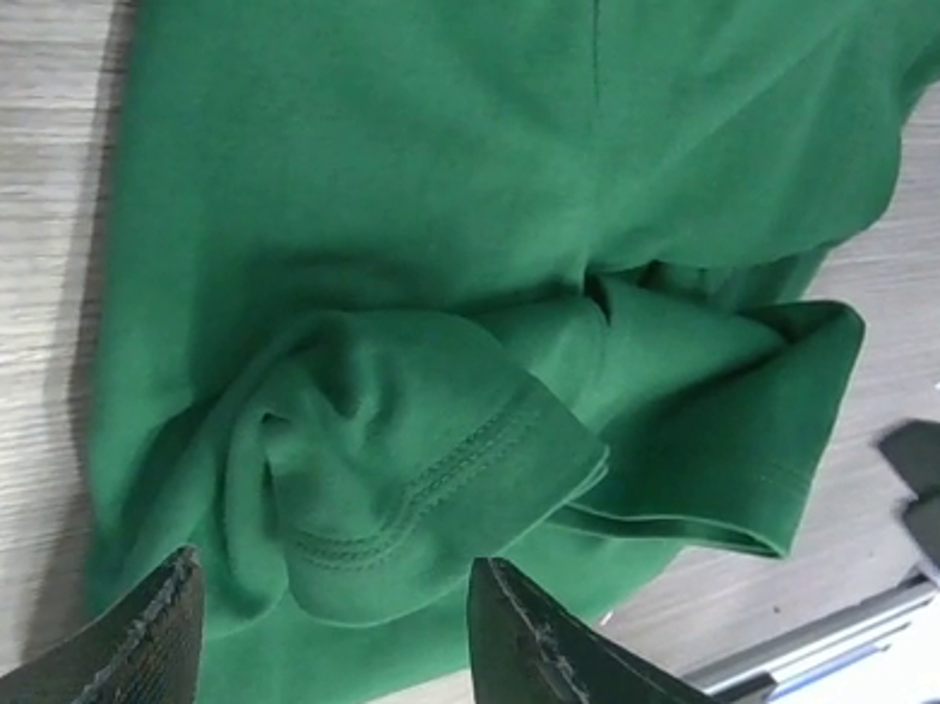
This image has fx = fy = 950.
**how far left-right is the green cloth at (x=496, y=152) relative to the hand
In millimetres, please. Answer in JSON. Count right as positive.**
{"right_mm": 32}

**How far does the TCP still need to travel forward to reach the level of the green cloth at (x=496, y=152) in millimetres? Answer in JSON.**
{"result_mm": 92}

